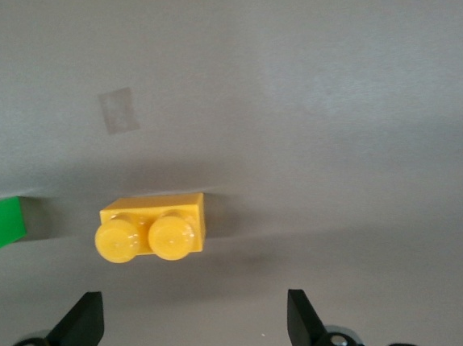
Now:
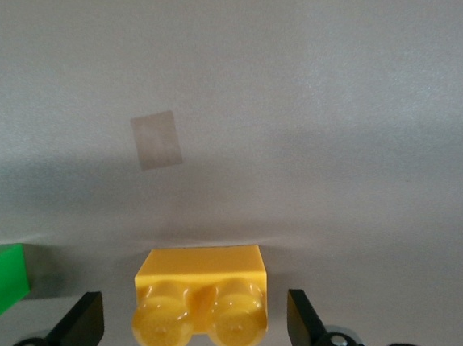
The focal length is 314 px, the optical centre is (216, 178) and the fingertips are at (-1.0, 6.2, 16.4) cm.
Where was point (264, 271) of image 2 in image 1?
[198, 205]
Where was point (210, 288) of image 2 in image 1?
[156, 218]
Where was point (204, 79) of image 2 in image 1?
[154, 62]
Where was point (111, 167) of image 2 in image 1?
[85, 133]
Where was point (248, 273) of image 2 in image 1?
[185, 206]
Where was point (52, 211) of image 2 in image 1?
[40, 170]
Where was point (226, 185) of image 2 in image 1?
[175, 145]
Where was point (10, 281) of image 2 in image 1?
[10, 223]
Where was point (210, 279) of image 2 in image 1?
[156, 211]
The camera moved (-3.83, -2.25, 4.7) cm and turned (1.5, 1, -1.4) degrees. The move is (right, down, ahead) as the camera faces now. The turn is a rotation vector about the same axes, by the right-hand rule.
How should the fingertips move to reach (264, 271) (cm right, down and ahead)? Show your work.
Match in image 1: (198, 205)
Lens distortion: small
Corrected for the turn = (198, 205) rotated by (-1.5, -1, 1.4) degrees = (192, 213)
Disparity in x = 192 - 264 = -72 px
Pixels from centre = 192 - 216 = -24 px
Depth = (focal length × move right - pixels from centre × move ahead) / disparity = (314 × (-3.83) - (-24) × 4.7) / (-72) = (-1202.62 - (-112.8)) / (-72) = -1089.82 / (-72) = 15.1 cm
Right of the camera = (x - centre x) × depth / focal length = (264 - 216) × 15.1 / 314 = 2.3 cm
Down from the camera = (y - centre y) × depth / focal length = (271 - 178) × 15.1 / 314 = 4.5 cm
Offset = (right, down, depth) - fingertips = (2.3, 4.5, 15.1) - (-1.0, 6.2, 16.4) = (3.3, -1.7, -1.3) cm
Between the fingers? maybe
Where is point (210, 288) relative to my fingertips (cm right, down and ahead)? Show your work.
Match in image 1: (156, 218)
Lens distortion: small
Corrected for the turn = (156, 218) rotated by (-1.5, -1, 1.4) degrees = (149, 225)
Disparity in y = 225 - 288 = -63 px
Pixels from centre = 225 - 178 = 47 px
Depth = (focal length × move down - pixels from centre × move ahead) / disparity = (314 × (-2.25) - 47 × 4.7) / (-63) = (-706.5 - 220.9) / (-63) = -927.4 / (-63) = 14.7 cm
Right of the camera = (x - centre x) × depth / focal length = (210 - 216) × 14.7 / 314 = -0.3 cm
Down from the camera = (y - centre y) × depth / focal length = (288 - 178) × 14.7 / 314 = 5.1 cm
Offset = (right, down, depth) - fingertips = (-0.3, 5.1, 14.7) - (-1.0, 6.2, 16.4) = (0.7, -1.1, -1.7) cm
Between the fingers? maybe
